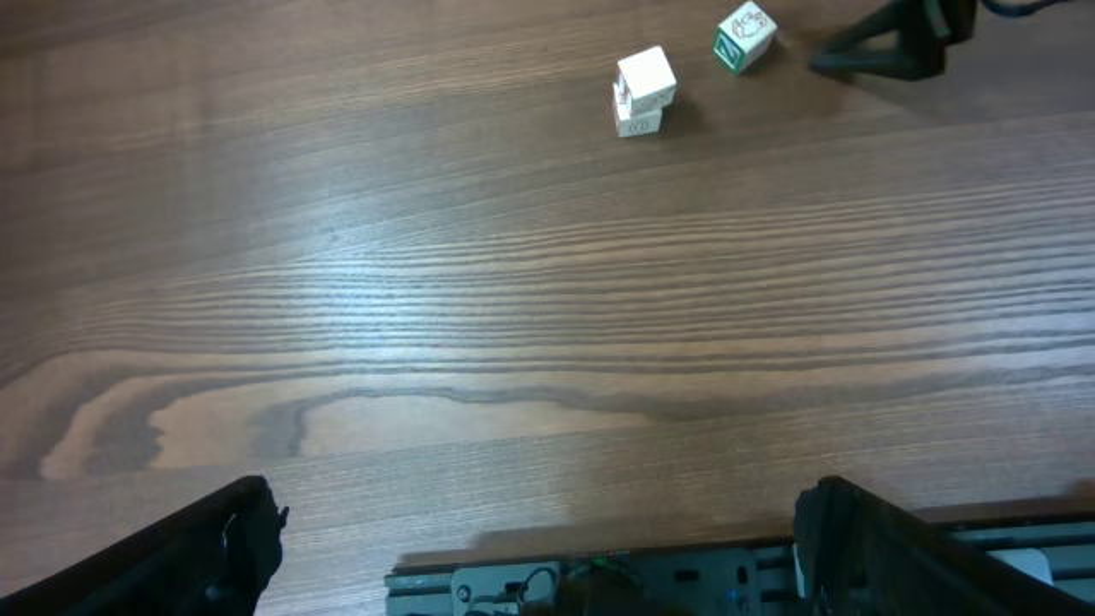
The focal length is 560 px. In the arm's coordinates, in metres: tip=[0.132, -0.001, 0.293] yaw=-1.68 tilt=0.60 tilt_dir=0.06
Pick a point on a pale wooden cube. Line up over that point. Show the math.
Pale wooden cube: at (633, 125)
Where the gripper would land: (596, 414)
Error right in the image ≈ 0.028 m
Error up in the image ≈ 0.208 m
Image right, in the arm's axes = (cos(yaw), sin(yaw)) = (cos(-1.68), sin(-1.68)) = (-0.109, -0.994)
Image up, in the arm's axes = (-sin(yaw), cos(yaw)) = (0.994, -0.109)
Move = error right × image right + error up × image up = 0.028 × (-0.109, -0.994) + 0.208 × (0.994, -0.109) = (0.204, -0.051) m
Goal = tip + move = (0.132, -0.001) + (0.204, -0.051) = (0.336, -0.052) m
Length of the move = √(0.204² + (-0.051)²) = 0.210 m
Lined up to begin with (within 0.02 m)? 0.210 ≥ 0.02, so no
